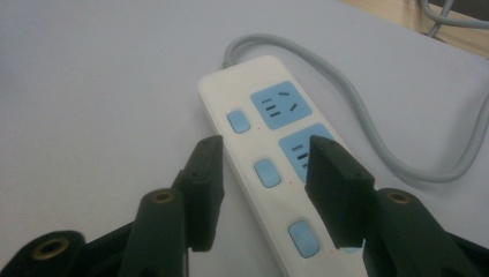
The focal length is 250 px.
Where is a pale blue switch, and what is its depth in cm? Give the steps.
Location: (265, 170)
Opposite edges: (261, 161), (274, 186)
Apparent size = √((274 − 261)² + (186 − 161)²) = 28 px
Actual size ≈ 1.7 cm
Distance = focal length × actual size / apparent size = 250 × 1.7 / 28 = 15.2 cm
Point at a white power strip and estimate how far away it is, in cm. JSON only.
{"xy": [265, 117], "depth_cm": 17.3}
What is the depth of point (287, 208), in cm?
14.2
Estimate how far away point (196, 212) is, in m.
0.073
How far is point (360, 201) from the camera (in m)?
0.072
